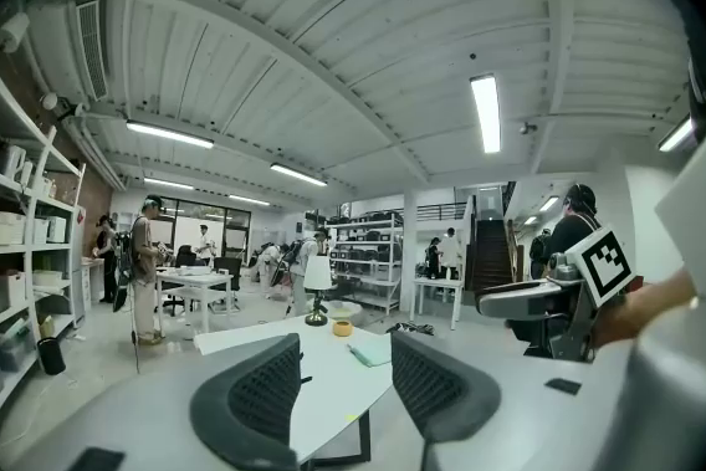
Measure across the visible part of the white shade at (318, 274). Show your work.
True span: about 17.3 cm
Edge pixels: (318, 256), (318, 290)
Apparent span = 290 - 256 = 34 px
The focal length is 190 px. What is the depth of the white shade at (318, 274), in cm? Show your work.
Depth = focal length * true span / apparent span = 190 * 17.3 / 34 = 96.7 cm
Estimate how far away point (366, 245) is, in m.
3.90
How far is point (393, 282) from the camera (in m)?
3.35
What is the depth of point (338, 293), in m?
3.96
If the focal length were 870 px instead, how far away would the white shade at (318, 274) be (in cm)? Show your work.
Depth = focal length * true span / apparent span = 870 * 17.3 / 34 = 442.7 cm
